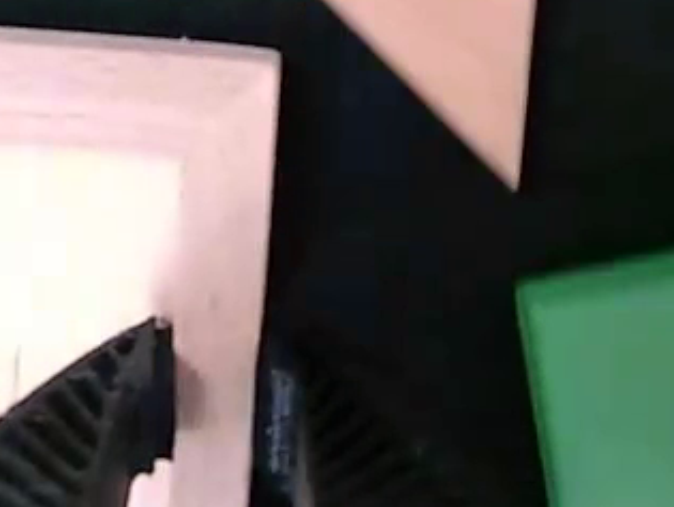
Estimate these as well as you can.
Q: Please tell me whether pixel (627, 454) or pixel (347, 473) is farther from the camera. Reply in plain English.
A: In this photo, of pixel (627, 454) and pixel (347, 473), the more distant one is pixel (627, 454).
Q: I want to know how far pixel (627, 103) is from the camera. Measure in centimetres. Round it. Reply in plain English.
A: The camera's distance to pixel (627, 103) comes out to 12 centimetres.
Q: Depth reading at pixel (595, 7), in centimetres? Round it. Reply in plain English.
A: The camera is separated from pixel (595, 7) by 11 centimetres.
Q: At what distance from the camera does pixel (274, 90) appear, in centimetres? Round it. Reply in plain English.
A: Along the camera's viewing axis, pixel (274, 90) is 11 centimetres out.
